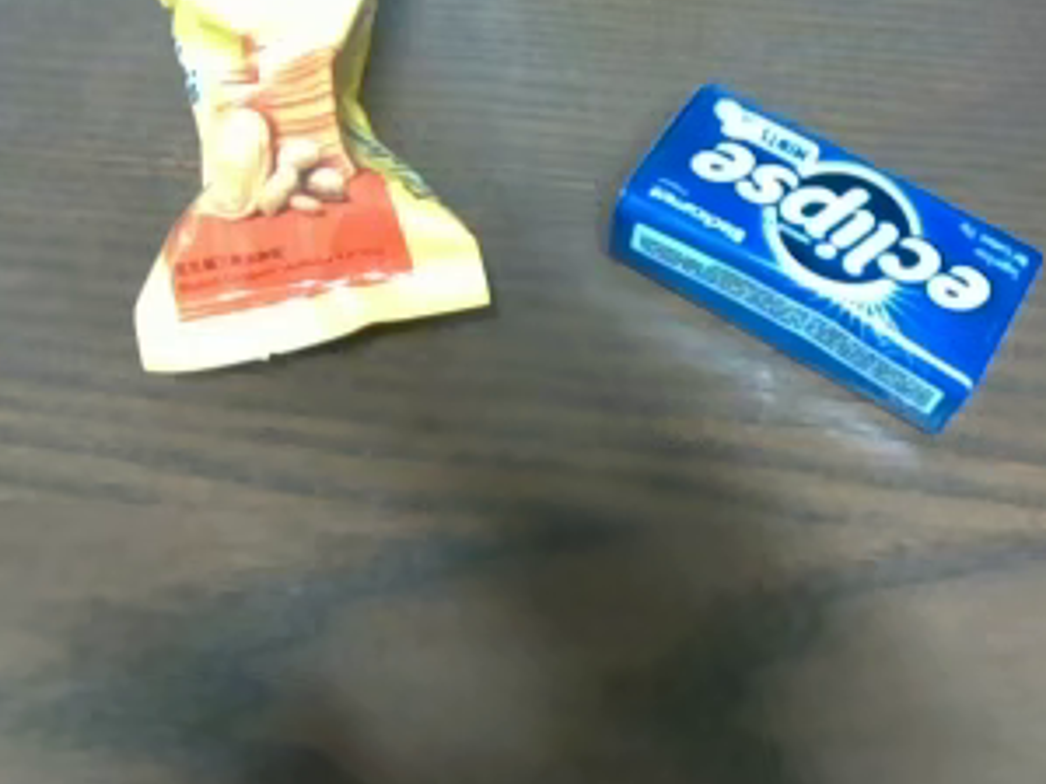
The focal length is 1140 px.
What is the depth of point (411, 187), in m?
0.214
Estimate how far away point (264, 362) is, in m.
0.226
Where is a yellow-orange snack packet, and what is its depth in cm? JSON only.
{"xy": [316, 243], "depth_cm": 21.0}
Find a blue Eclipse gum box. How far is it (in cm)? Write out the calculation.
Position in the image: (792, 236)
Endpoints: (649, 157), (998, 349)
Apparent span = √((998 - 649)² + (349 - 157)²) = 398 px
Real span ≈ 7.5 cm
Depth = focal length · real span / apparent span = 1140 · 7.5 / 398 = 21.5 cm
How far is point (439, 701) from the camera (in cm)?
20.2
